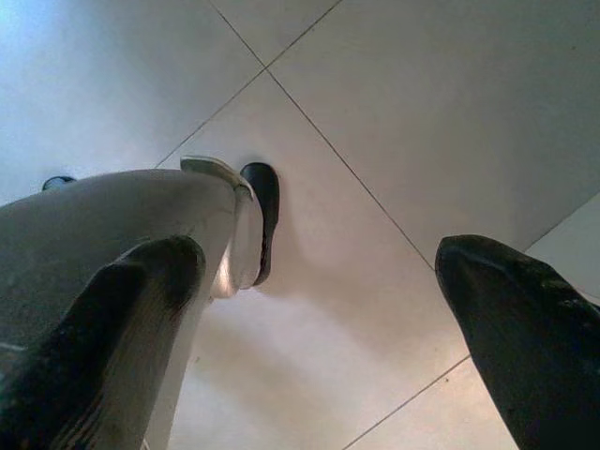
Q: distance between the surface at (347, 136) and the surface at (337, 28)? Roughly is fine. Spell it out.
Sixteen centimetres.

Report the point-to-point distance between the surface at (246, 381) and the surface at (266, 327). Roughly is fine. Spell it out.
Ten centimetres.

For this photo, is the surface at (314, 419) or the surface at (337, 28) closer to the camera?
The surface at (337, 28).

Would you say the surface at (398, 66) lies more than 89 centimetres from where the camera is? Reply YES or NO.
NO.

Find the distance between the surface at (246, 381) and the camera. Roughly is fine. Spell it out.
Sixty-five centimetres.

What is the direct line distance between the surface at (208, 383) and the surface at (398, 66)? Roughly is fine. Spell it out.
Sixty centimetres.

